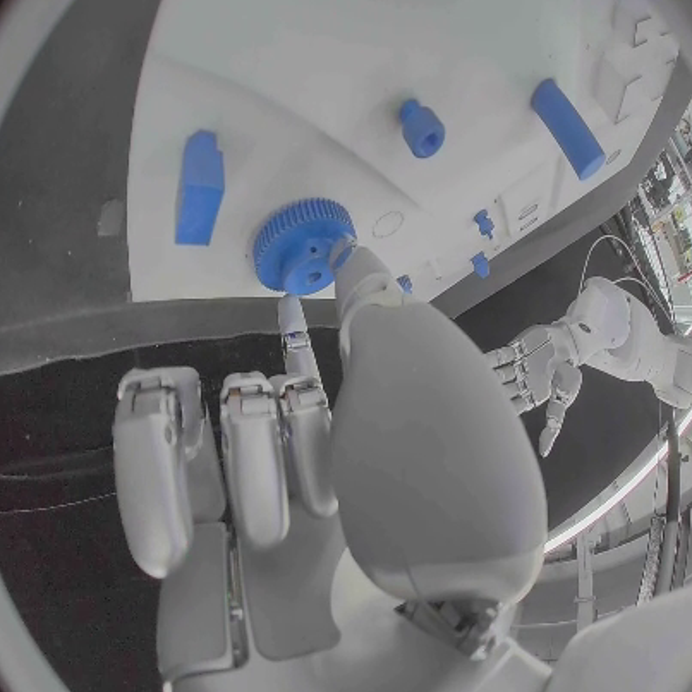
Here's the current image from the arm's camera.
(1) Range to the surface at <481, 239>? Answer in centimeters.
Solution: ~23.0 cm
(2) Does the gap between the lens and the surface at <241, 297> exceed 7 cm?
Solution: Yes
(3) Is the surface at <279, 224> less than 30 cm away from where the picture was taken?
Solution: Yes
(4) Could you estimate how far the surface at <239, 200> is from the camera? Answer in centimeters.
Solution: ~9.0 cm
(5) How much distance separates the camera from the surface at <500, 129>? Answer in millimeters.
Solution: ~78 mm
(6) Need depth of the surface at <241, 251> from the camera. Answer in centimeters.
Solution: ~11.9 cm
